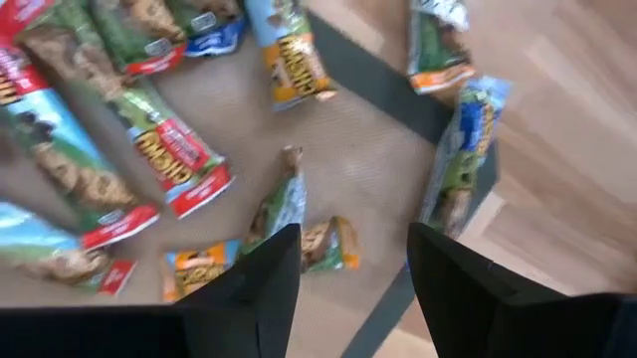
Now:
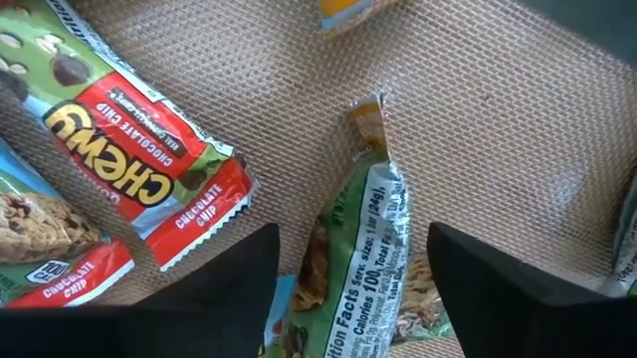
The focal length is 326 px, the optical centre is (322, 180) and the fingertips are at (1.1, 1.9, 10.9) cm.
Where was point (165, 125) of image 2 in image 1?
[193, 145]
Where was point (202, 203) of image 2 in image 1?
[204, 185]
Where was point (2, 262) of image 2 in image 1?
[89, 209]
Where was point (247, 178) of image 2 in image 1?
[229, 175]
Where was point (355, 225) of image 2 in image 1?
[280, 204]
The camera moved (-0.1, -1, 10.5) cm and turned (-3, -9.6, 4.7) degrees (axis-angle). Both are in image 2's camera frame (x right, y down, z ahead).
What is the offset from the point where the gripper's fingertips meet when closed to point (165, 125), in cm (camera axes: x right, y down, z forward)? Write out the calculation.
Same point in image 1: (193, 145)
Lens distortion: small
With the camera's turn undone = (193, 145) rotated by (3, 9.6, -4.7) degrees = (249, 138)
Disparity in x = 249 - 165 = 84 px
Pixels from centre = 249 - 322 = -73 px
Depth = (focal length * move right - pixels from centre * move ahead) / disparity = (326 * (-0.1) - (-73) * 10.5) / 84 = (-32.6 - (-766.5)) / 84 = 733.9 / 84 = 8.7 cm
Right of the camera = (x - centre x) * depth / focal length = (165 - 322) * 8.7 / 326 = -4.2 cm
Down from the camera = (y - centre y) * depth / focal length = (125 - 180) * 8.7 / 326 = -1.5 cm
From the fingertips = (right, down, depth) - fingertips = (-4.2, -1.5, 8.7) - (1.1, 1.9, 10.9) = (-5.3, -3.4, -2.2) cm
If I closed now, would that point be between the fingertips? no
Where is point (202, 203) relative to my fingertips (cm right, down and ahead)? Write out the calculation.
Same point in image 1: (204, 185)
Lens distortion: small
With the camera's turn undone = (204, 185) rotated by (3, 9.6, -4.7) degrees = (263, 175)
Disparity in x = 263 - 202 = 61 px
Pixels from centre = 263 - 322 = -59 px
Depth = (focal length * move right - pixels from centre * move ahead) / disparity = (326 * (-0.1) - (-59) * 10.5) / 61 = (-32.6 - (-619.5)) / 61 = 586.9 / 61 = 9.6 cm
Right of the camera = (x - centre x) * depth / focal length = (202 - 322) * 9.6 / 326 = -3.5 cm
Down from the camera = (y - centre y) * depth / focal length = (203 - 180) * 9.6 / 326 = 0.7 cm
From the fingertips = (right, down, depth) - fingertips = (-3.5, 0.7, 9.6) - (1.1, 1.9, 10.9) = (-4.6, -1.2, -1.3) cm
If I closed now, would that point be between the fingertips? maybe
